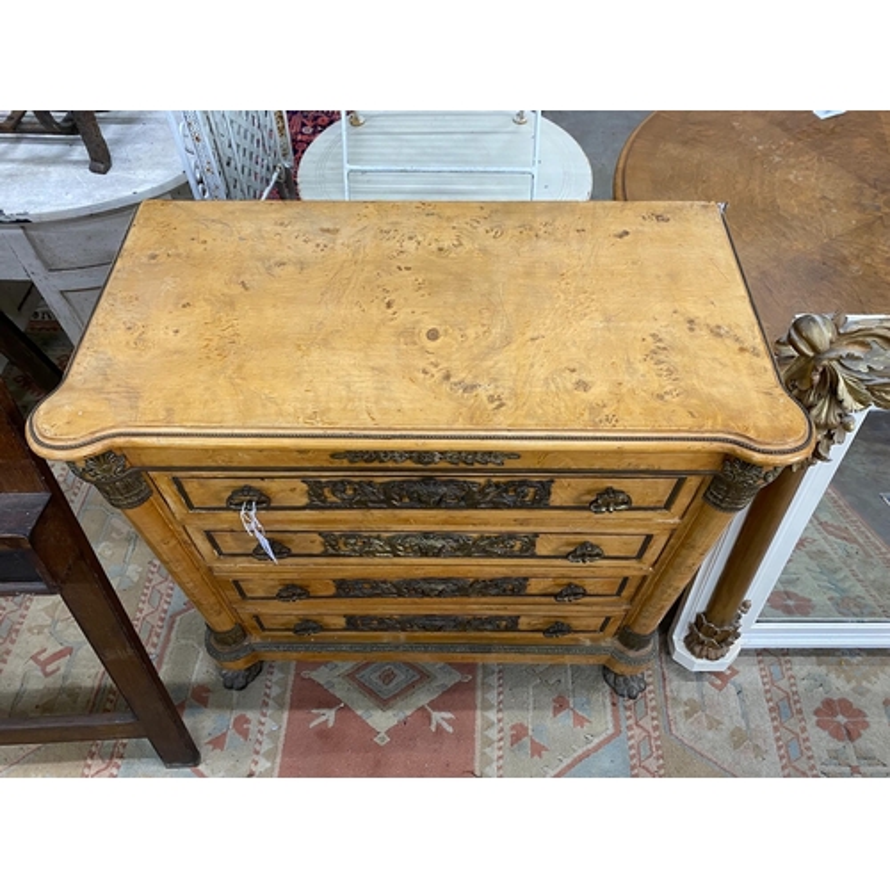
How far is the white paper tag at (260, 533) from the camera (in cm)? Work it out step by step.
Edges: (249, 502), (273, 563)
Actual size ≈ 12.1 cm
Size in the image = sqrt((273 - 249)^2 + (563 - 502)^2) = 66 px
Focal length ≈ 680 px
Depth = focal length * actual size / size in the image = 680 * 12.1 / 66 = 124.7 cm
